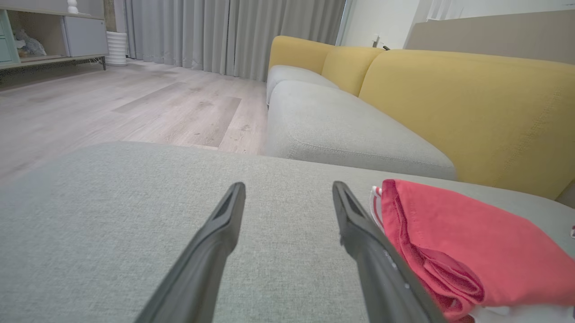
### Depth comparison between the spot at (515,92) and the spot at (388,57): which is farther?
1) the spot at (515,92) 2) the spot at (388,57)
2

### Assess if the spot at (121,133) is at a larger distance from the camera than the spot at (268,48).
1) No 2) Yes
1

### Taking depth into account, what's the distance between the spot at (271,275) and the spot at (515,92)?
1) 49.7 centimetres 2) 81.9 centimetres
2

